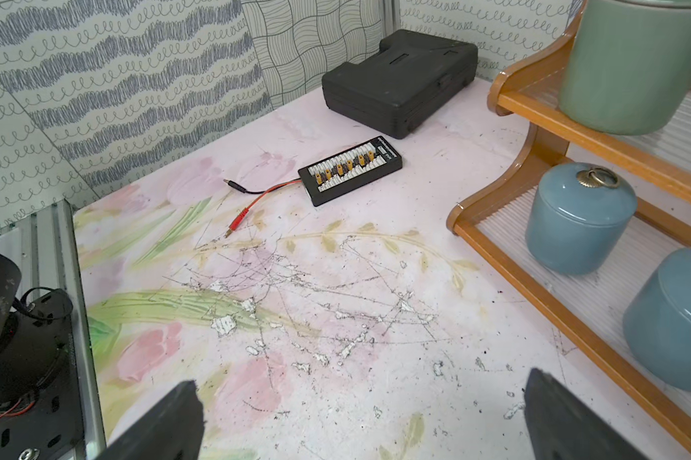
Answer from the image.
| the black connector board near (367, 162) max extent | 13.9 centimeters. |
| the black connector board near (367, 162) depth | 49.0 centimeters. |
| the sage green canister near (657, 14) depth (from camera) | 19.7 centimeters. |
